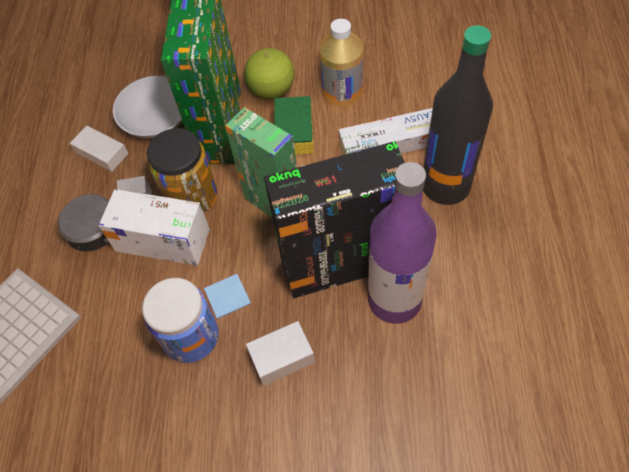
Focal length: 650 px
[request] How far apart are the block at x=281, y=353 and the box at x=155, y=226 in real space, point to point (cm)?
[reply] 24.9
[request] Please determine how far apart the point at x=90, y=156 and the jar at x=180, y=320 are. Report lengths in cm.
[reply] 39.5
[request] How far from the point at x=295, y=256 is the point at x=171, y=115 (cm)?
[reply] 41.9
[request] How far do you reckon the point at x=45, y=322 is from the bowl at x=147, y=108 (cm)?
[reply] 40.3
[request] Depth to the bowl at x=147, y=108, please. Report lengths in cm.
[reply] 111.0
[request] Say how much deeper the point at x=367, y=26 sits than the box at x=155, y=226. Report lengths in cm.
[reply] 27.8
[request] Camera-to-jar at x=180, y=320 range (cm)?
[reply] 79.5
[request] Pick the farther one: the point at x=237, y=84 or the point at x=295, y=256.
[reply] point at x=237, y=84
